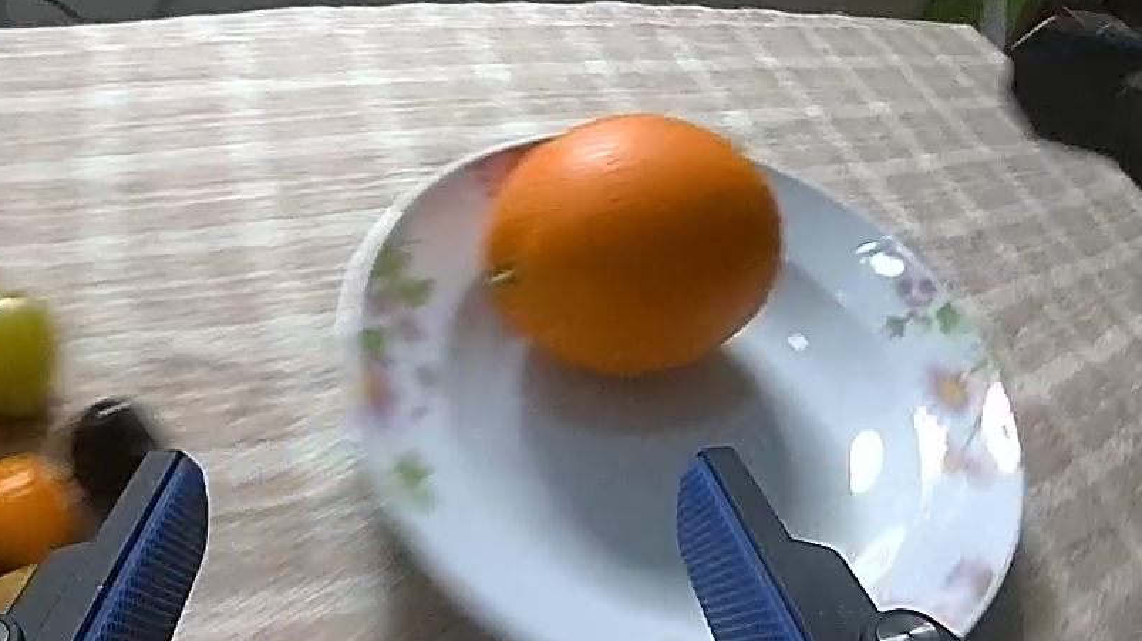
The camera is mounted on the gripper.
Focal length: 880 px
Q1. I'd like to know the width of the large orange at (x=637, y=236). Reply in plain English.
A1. For the large orange at (x=637, y=236), the width is 2.9 in.

